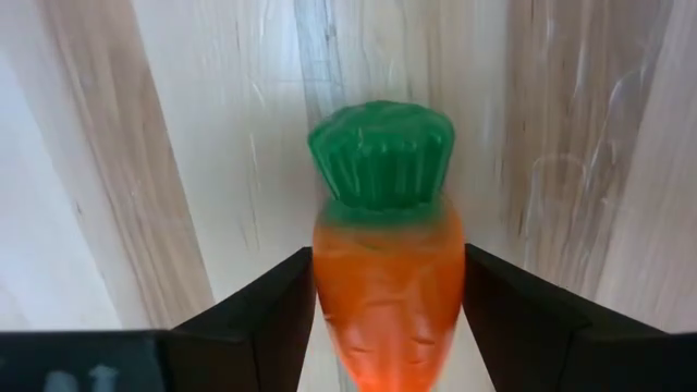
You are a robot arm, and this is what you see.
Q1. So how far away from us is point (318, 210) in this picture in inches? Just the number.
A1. 4.4

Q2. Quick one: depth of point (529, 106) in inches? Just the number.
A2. 3.6

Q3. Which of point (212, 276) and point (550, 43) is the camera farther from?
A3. point (212, 276)

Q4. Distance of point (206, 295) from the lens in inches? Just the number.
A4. 5.1

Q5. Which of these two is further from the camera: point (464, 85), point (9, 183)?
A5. point (9, 183)

